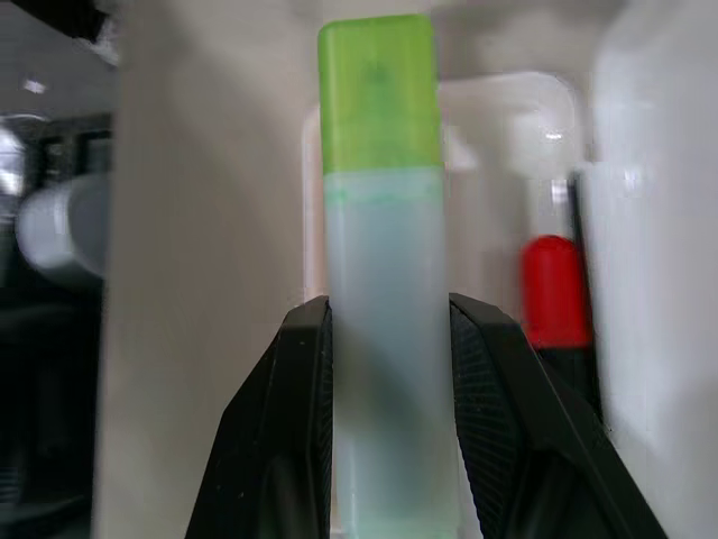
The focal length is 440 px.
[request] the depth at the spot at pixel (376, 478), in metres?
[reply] 0.087 metres.
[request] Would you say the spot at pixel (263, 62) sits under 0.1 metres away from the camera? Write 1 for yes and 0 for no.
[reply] 0
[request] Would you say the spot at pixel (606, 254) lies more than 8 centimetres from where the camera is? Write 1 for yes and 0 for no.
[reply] 1
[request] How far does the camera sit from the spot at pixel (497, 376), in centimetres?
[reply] 6.5 centimetres.
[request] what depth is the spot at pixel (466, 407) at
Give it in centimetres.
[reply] 7.8 centimetres.
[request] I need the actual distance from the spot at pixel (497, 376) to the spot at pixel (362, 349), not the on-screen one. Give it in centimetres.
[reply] 2.9 centimetres.
